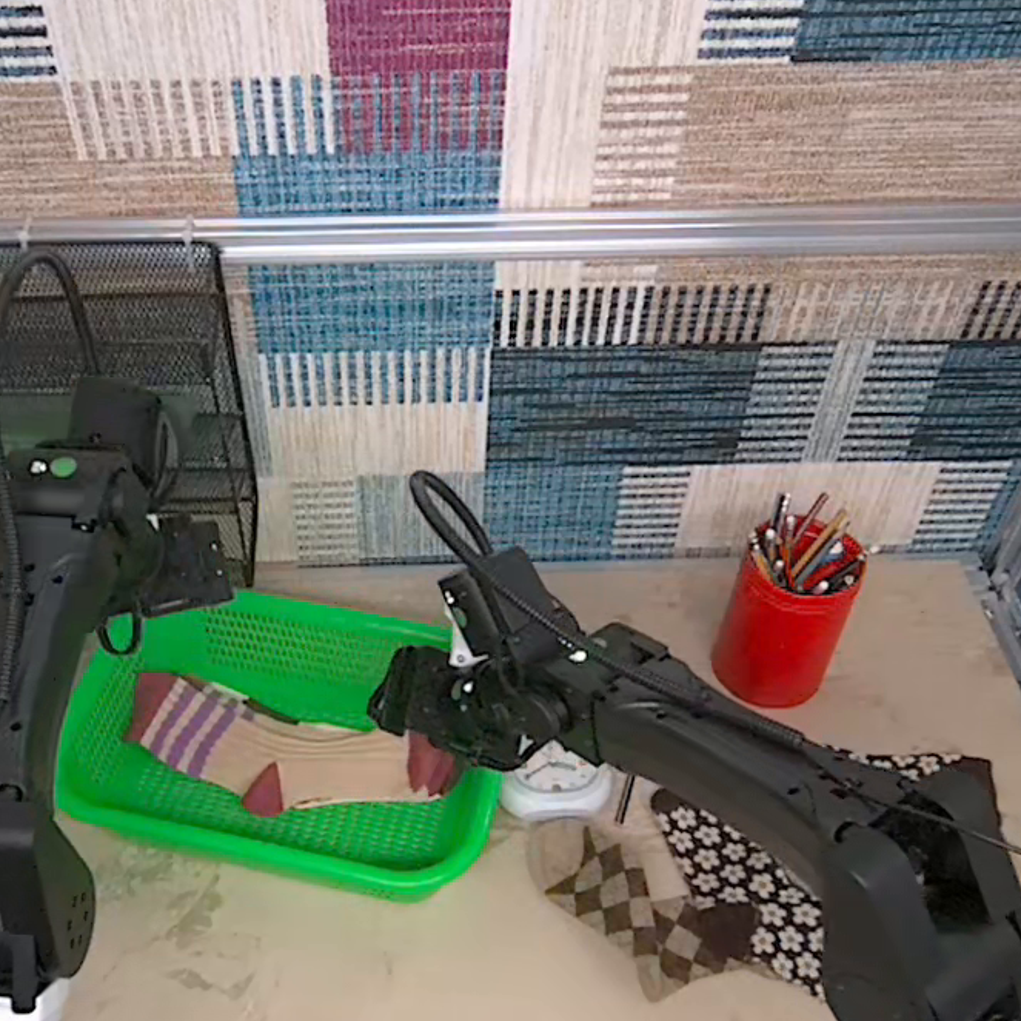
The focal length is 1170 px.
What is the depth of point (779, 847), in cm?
61.1
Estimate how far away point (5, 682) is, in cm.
61.0
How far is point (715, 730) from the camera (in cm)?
64.0
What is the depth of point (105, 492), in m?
0.685
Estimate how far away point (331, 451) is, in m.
1.158
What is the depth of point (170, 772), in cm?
106.7
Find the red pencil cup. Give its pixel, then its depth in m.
(783, 621), 1.036 m
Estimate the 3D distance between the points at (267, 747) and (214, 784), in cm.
6.2
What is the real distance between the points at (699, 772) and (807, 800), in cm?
6.8
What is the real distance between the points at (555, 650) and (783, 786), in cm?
20.4
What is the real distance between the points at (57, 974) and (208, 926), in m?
0.352
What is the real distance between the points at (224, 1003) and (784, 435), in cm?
75.7
